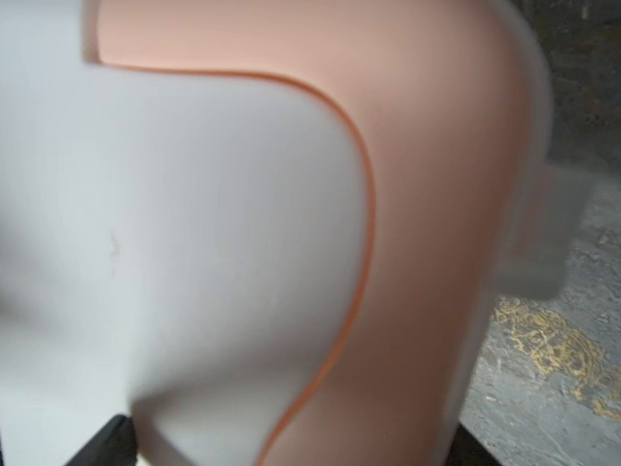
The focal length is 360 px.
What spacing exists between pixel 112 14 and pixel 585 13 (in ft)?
0.594

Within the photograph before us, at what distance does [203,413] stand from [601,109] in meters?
0.186

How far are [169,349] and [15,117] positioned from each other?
5.9 cm

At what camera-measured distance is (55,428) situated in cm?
11.2

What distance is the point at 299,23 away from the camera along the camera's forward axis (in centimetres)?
5.3

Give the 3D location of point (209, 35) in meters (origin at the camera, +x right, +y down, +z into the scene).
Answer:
(-0.016, -0.030, 0.057)

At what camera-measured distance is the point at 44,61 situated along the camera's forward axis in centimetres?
6.9

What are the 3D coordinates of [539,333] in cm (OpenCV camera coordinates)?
(11.1, 4.6, 18.5)

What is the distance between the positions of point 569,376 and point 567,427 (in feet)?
0.084

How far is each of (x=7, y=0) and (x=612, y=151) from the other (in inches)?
8.21

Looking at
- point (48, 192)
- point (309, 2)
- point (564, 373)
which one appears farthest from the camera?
point (564, 373)

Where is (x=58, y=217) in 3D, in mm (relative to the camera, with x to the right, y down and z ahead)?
(-59, -3, 80)

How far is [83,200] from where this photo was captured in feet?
0.247

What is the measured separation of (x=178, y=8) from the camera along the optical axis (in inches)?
2.30

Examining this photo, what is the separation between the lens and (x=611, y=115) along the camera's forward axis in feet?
0.519

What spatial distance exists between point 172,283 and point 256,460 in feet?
0.135

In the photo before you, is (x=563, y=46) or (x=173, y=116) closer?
(x=173, y=116)

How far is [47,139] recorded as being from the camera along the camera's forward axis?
2.92 inches

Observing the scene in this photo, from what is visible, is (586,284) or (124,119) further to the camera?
(586,284)

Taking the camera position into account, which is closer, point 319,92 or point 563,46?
point 319,92

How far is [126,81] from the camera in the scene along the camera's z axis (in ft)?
0.209

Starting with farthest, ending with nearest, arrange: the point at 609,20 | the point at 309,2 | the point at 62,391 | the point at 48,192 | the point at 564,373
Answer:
the point at 564,373 > the point at 609,20 > the point at 62,391 > the point at 48,192 > the point at 309,2

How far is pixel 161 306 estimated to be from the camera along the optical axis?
0.078 metres
